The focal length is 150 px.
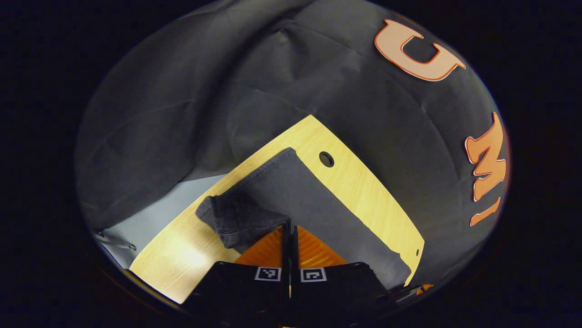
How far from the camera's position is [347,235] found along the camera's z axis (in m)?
0.294

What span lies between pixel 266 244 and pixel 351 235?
0.937 ft

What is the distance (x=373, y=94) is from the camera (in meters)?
0.357

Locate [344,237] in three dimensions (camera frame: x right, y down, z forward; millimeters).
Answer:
(129, 188, 288)

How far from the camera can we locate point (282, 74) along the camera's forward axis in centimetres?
45.3

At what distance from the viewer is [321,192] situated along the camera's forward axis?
0.329 m

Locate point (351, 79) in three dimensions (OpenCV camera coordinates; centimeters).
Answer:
(20.0, -32.7, 36.6)

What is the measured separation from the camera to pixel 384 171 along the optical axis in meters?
0.478

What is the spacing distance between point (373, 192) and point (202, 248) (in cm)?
51.3

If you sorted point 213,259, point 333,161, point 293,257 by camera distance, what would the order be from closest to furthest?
point 293,257 → point 213,259 → point 333,161

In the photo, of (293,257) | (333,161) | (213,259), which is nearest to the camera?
(293,257)

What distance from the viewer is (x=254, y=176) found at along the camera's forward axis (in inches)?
10.72

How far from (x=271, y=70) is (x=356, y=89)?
0.327 m

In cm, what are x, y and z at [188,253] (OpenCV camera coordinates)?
(-15.7, 15.1, 14.3)

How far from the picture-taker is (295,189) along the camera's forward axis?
30.0cm

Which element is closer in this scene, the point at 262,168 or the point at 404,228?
the point at 262,168

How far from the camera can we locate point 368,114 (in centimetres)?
40.8

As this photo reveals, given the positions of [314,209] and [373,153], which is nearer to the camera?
[314,209]

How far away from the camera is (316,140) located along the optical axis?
43.4 centimetres

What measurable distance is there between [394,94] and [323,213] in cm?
45.0

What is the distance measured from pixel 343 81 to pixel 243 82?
0.380m

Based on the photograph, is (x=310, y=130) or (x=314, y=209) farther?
(x=310, y=130)

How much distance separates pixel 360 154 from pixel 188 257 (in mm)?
603
